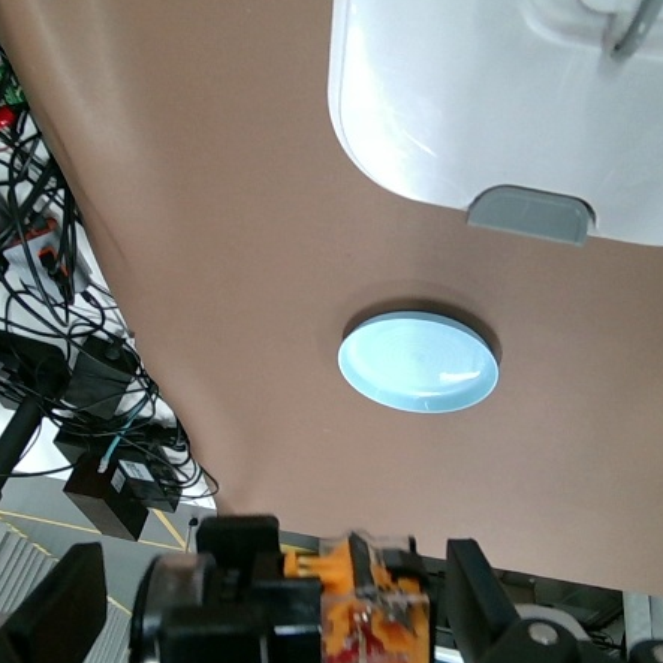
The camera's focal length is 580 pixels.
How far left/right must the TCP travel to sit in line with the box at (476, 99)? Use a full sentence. The TCP must translate sideways to align with the box at (476, 99), by 0.089 m to the right.
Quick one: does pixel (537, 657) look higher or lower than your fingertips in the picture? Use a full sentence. Pixel (537, 657) is lower in the picture.
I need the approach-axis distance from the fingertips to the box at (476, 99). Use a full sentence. The fingertips would draw even with the box at (476, 99) after a forward move of 0.127 m.
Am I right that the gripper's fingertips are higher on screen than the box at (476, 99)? No.
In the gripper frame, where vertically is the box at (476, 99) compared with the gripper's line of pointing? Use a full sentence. Viewed through the wrist-mounted camera, the box at (476, 99) is displaced vertically from the gripper's boresight by 0.160 m up.
